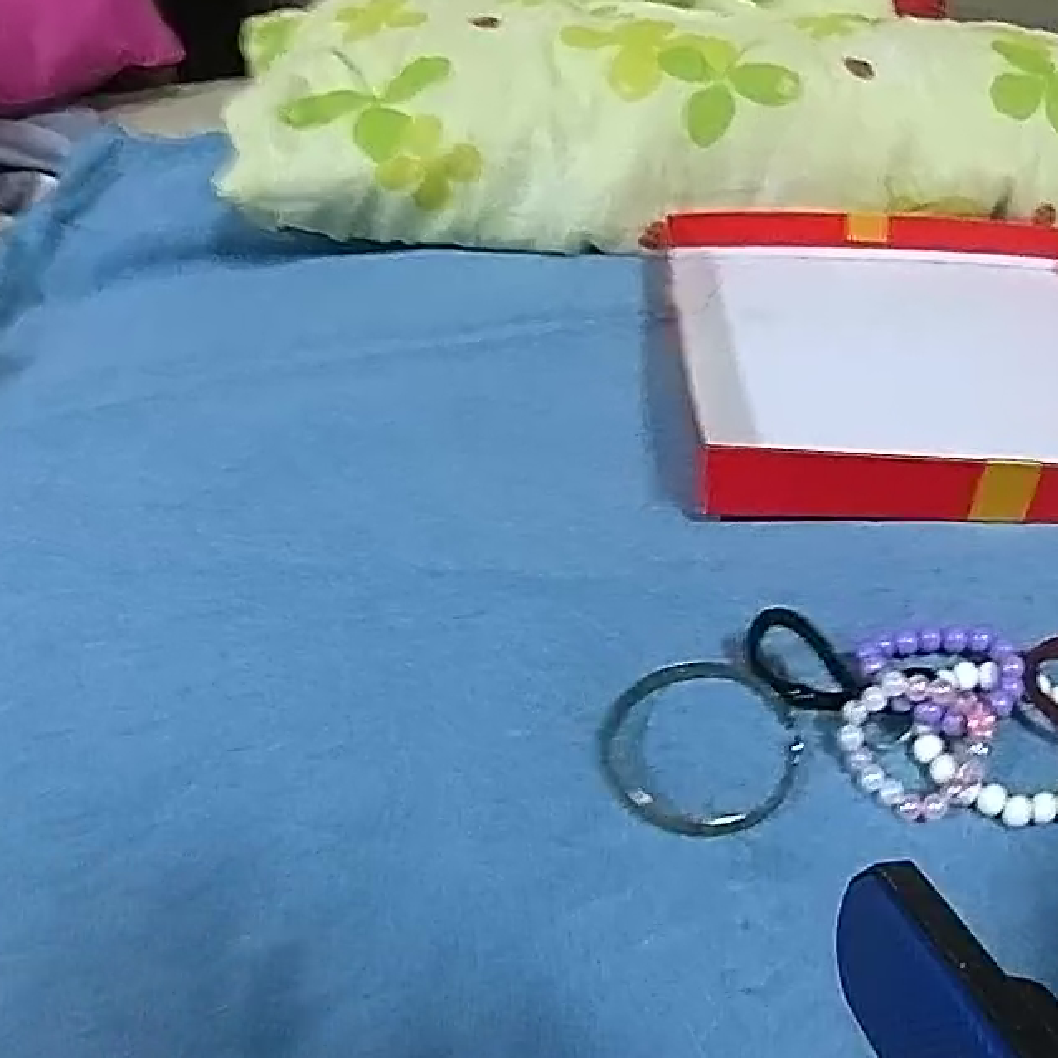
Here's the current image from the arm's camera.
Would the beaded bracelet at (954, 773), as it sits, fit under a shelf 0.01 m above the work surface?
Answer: No.
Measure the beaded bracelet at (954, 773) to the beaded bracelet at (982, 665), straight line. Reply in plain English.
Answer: Straight-line distance, the beaded bracelet at (954, 773) to the beaded bracelet at (982, 665): 0.050 m.
